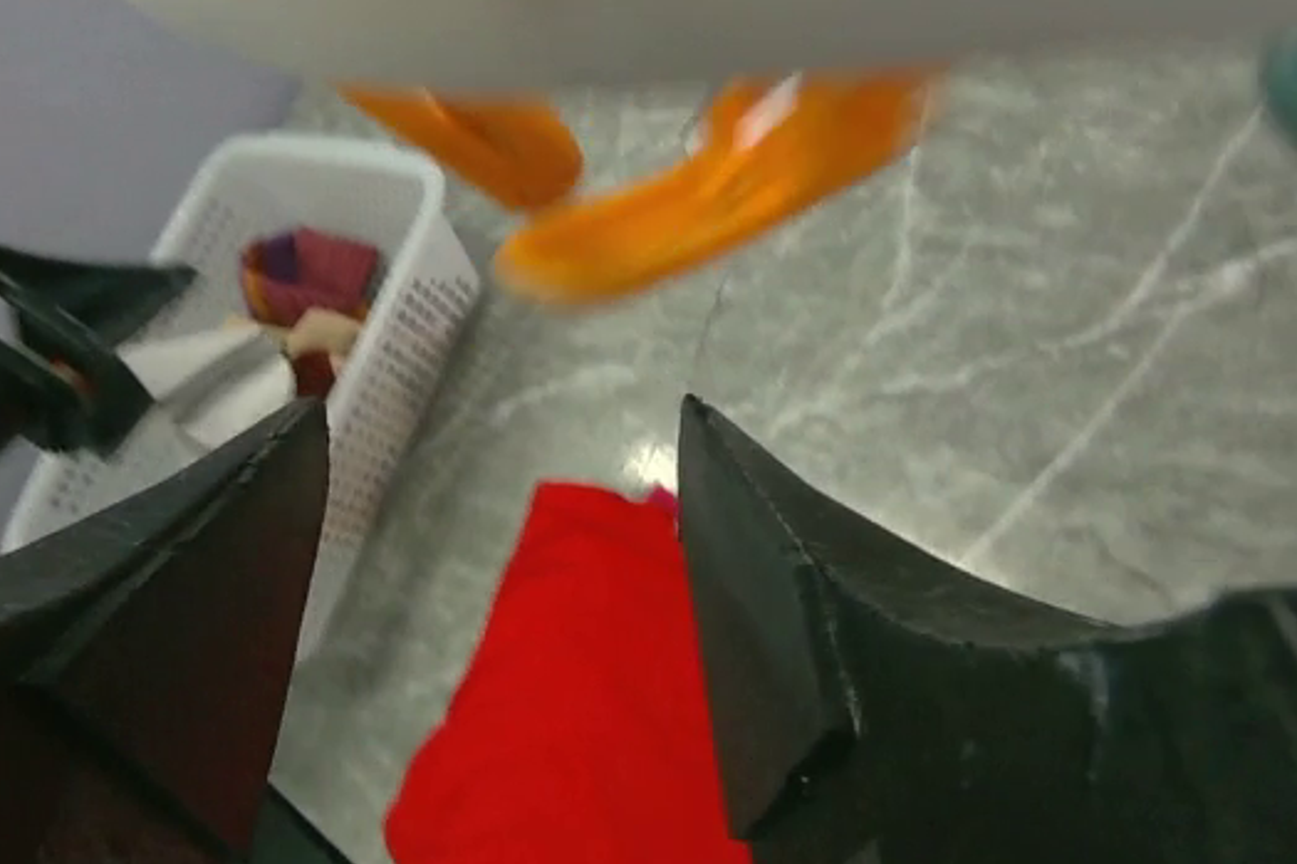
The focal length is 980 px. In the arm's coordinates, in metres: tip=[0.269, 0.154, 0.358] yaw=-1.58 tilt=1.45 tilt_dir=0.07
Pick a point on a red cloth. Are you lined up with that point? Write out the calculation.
Red cloth: pixel (568, 773)
Spot straight below the gripper: (997, 714)
Offset right in the picture ≈ -0.179 m
Offset up in the picture ≈ -0.017 m
Picture right, in the arm's axes = (cos(yaw), sin(yaw)) = (cos(-1.58), sin(-1.58)) = (-0.009, -1.000)
Picture up, in the arm's axes = (-sin(yaw), cos(yaw)) = (1.000, -0.009)
Move = offset right * picture right + offset up * picture up = -0.179 * (-0.009, -1.000) + (-0.017) * (1.000, -0.009) = (-0.015, 0.179) m
Goal = tip + move = (0.269, 0.154) + (-0.015, 0.179) = (0.254, 0.333) m
Length of the move = sqrt((-0.015)^2 + 0.179^2) = 0.180 m
Lined up (within 0.02 m)? 0.180 >= 0.02, so no
